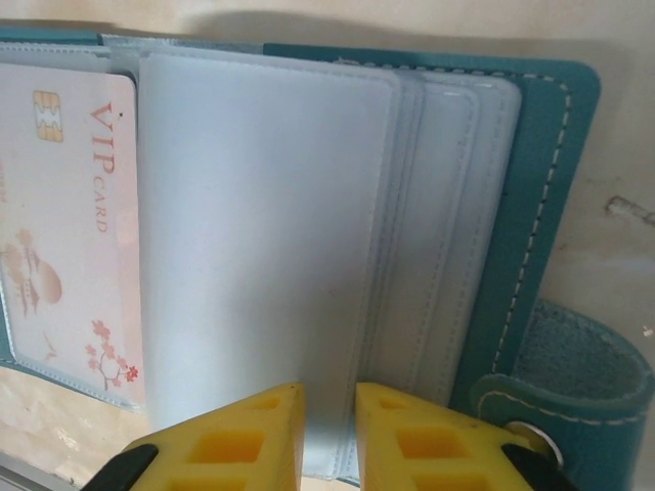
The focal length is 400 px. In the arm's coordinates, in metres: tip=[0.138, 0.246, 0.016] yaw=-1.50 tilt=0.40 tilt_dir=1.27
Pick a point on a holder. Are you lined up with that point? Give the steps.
Holder: at (544, 184)
Spot straight below the gripper: (330, 401)
Offset right in the picture ≈ 0.038 m
Offset up in the picture ≈ 0.052 m
Picture right, in the arm's axes = (cos(yaw), sin(yaw)) = (cos(-1.50), sin(-1.50)) = (0.071, -0.997)
Picture up, in the arm's axes = (-sin(yaw), cos(yaw)) = (0.997, 0.071)
Move = offset right * picture right + offset up * picture up = 0.038 * (0.071, -0.997) + 0.052 * (0.997, 0.071) = (0.055, -0.034) m
New position = tip + move = (0.138, 0.246) + (0.055, -0.034) = (0.193, 0.212) m
Length of the move = sqrt(0.055^2 + (-0.034)^2) = 0.065 m
Lined up (within 0.02 m)? 0.065 >= 0.02, so no
